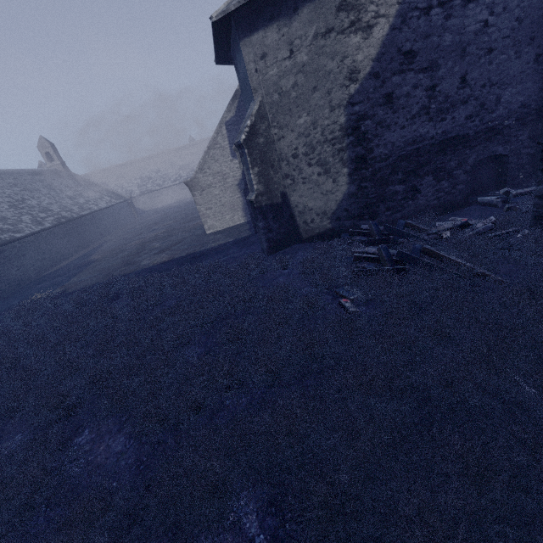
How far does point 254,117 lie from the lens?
882cm

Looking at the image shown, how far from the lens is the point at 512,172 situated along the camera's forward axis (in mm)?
9188

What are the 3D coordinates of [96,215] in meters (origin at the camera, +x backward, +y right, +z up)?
(-29.88, -19.28, 6.12)

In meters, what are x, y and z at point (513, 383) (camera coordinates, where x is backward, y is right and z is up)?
(-3.16, 2.82, -1.31)

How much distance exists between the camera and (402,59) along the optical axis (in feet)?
23.9

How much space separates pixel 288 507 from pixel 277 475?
0.33 m

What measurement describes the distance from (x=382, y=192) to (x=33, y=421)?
9.98m

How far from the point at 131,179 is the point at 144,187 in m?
3.62

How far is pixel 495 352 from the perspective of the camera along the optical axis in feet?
11.5

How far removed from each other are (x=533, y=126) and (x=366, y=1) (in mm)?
6687

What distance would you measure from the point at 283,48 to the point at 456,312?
826 cm

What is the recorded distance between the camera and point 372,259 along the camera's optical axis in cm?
687

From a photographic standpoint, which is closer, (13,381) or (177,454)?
(177,454)

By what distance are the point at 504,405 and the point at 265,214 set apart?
26.9 ft

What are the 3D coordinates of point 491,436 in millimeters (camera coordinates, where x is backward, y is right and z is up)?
(-2709, 2197, -1647)

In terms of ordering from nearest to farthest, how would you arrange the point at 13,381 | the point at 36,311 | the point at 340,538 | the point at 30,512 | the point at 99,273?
the point at 340,538 → the point at 30,512 → the point at 13,381 → the point at 36,311 → the point at 99,273

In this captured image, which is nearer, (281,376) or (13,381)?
(281,376)

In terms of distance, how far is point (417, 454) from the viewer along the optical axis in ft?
9.44

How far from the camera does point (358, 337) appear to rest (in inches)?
185

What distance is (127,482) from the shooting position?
3400mm

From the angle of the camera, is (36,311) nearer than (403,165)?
No

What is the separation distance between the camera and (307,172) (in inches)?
361

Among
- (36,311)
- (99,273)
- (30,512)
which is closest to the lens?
(30,512)
